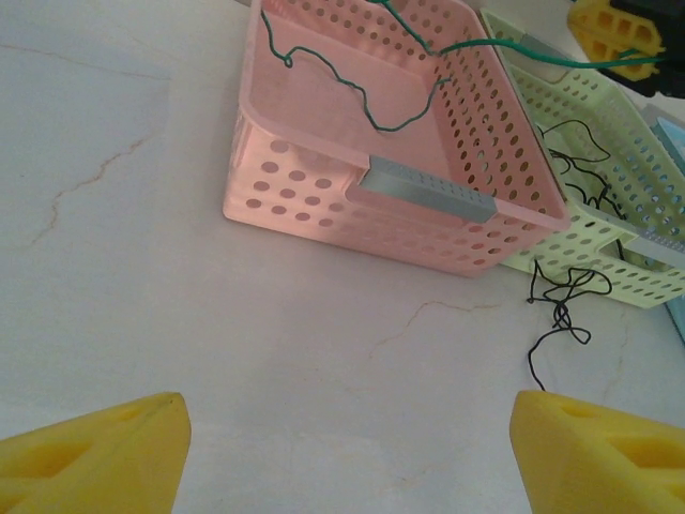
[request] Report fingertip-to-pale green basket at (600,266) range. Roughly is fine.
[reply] 0.31 meters from the fingertips.
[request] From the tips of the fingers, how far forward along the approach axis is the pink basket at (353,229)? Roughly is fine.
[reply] That'd be 0.17 meters.
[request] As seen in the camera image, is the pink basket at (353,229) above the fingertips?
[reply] Yes.
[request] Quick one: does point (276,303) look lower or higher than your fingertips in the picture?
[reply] Point (276,303) is higher in the picture.
